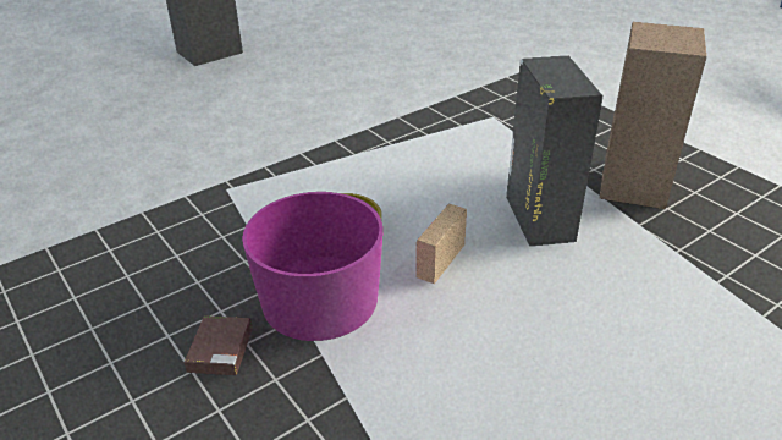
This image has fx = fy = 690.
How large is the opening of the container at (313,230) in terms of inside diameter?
11 cm

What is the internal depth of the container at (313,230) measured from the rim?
7 cm

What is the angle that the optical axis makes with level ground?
36 deg

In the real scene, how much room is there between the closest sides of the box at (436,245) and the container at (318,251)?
4 cm

